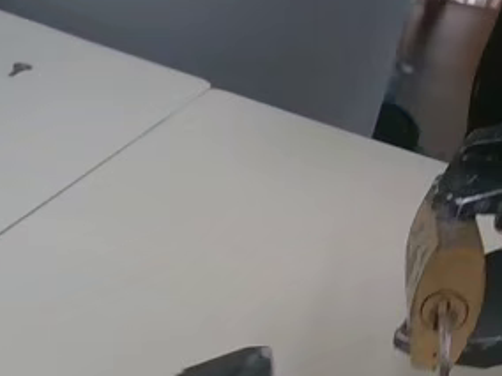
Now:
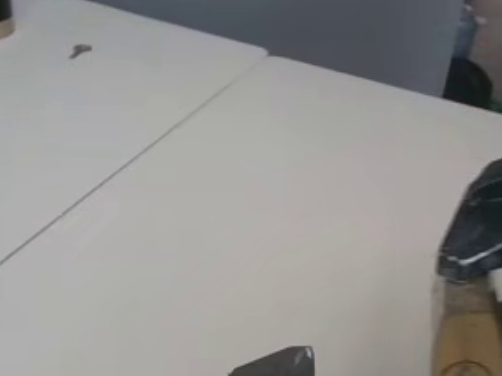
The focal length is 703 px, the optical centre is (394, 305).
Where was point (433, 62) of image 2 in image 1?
[365, 105]
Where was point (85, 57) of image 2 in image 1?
[25, 76]
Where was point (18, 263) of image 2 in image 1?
out of view
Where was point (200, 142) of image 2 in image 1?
[144, 165]
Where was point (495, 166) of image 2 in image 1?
moved
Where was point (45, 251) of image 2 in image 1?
out of view
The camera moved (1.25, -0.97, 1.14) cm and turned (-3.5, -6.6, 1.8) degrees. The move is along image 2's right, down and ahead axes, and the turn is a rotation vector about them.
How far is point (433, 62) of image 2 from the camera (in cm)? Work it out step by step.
Match in image 1: (365, 105)
Lens distortion: small
Without the rotation = (365, 105) rotated by (3.5, 6.6, -1.8) degrees = (439, 57)
Parallax in x = 439 - 433 = 6 px, too small to triangulate
Depth ≈ 83.1 cm
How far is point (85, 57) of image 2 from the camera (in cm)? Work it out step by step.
Match in image 1: (25, 76)
Lens distortion: too large to triangulate
Depth ≈ 54.5 cm
